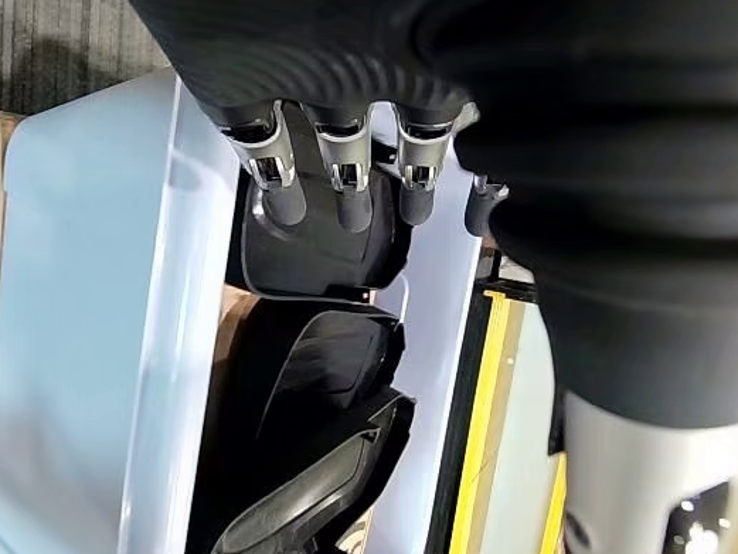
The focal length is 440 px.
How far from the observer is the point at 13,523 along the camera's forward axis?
328 mm

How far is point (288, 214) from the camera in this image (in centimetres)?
17.0

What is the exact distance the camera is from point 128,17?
53.5cm

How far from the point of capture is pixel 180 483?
210 millimetres

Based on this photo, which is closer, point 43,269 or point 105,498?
point 105,498

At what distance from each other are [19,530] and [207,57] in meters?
0.404

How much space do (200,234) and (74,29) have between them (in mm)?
436

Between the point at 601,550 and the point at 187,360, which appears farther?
the point at 187,360

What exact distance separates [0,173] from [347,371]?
315 mm

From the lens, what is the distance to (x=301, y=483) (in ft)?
1.046

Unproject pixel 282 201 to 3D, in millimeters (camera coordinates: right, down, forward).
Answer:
(-31, -27, 163)

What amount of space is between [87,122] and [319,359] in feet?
0.749

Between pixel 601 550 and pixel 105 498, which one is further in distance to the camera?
pixel 105 498

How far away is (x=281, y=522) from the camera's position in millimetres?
315

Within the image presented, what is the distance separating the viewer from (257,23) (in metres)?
0.074

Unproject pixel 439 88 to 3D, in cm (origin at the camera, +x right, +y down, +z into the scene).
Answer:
(1.4, -3.6, 8.8)

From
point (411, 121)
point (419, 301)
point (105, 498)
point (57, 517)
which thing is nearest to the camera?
point (411, 121)

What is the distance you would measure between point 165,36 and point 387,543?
1.760 feet

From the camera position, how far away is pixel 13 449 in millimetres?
331

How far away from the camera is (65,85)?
1.624ft

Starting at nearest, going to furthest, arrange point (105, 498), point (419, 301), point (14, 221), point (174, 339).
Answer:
1. point (174, 339)
2. point (105, 498)
3. point (14, 221)
4. point (419, 301)

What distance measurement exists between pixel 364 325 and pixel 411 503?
0.236m

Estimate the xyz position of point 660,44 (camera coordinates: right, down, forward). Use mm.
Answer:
(28, -22, 44)
